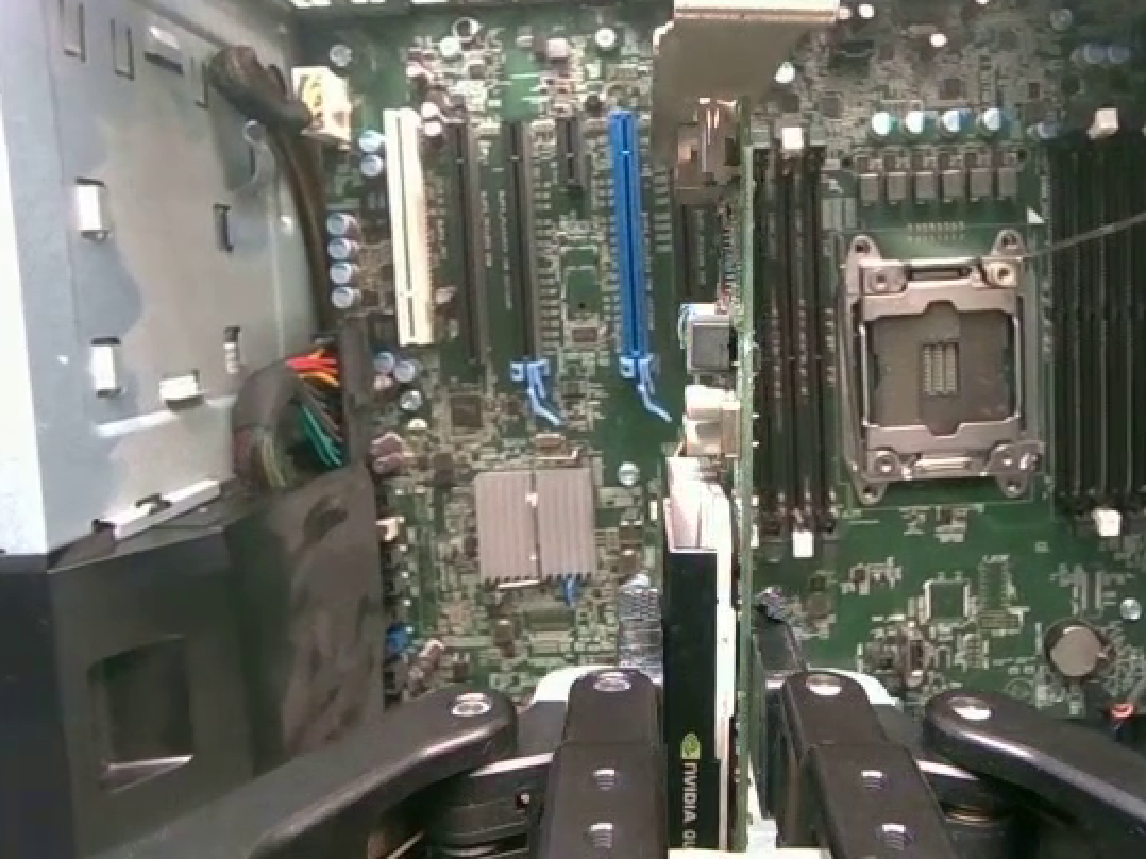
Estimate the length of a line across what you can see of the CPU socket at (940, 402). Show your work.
True size ≈ 8.4 cm
Edges: (935, 259), (944, 480)
Apparent size = sqrt((944 - 935)^2 + (480 - 259)^2) = 221 px
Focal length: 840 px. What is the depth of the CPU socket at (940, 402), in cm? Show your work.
Depth = focal length * true size / apparent size = 840 * 8.4 / 221 = 31.9 cm
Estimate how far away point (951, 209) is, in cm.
31.6
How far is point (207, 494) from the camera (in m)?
0.24
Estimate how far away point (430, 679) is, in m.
0.33
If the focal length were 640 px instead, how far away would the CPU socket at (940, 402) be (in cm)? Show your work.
Depth = focal length * true size / apparent size = 640 * 8.4 / 221 = 24.3 cm
